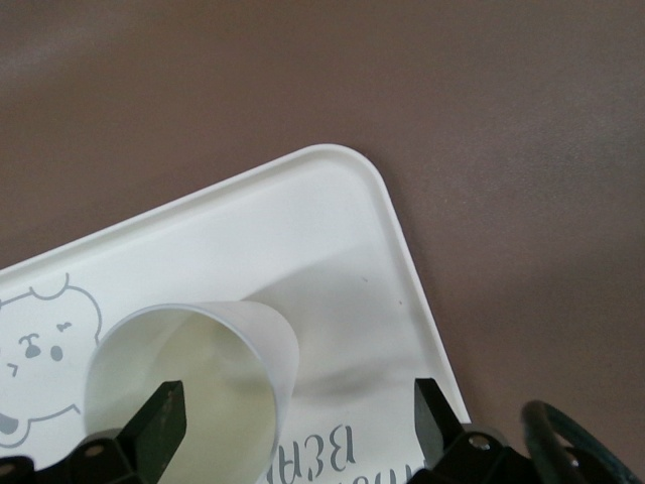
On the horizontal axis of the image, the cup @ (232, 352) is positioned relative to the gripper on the left.
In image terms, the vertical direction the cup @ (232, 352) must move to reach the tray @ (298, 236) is up.
